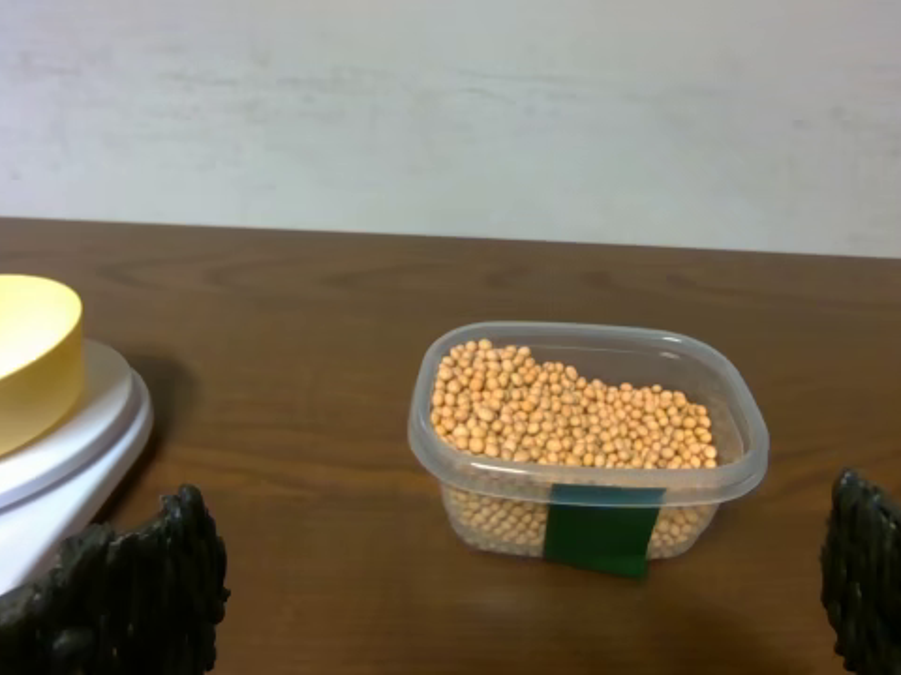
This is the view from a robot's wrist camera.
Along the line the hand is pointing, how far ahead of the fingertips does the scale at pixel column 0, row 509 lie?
around 13.6 cm
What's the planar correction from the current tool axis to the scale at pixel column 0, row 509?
left 22.5 cm, then down 10.9 cm
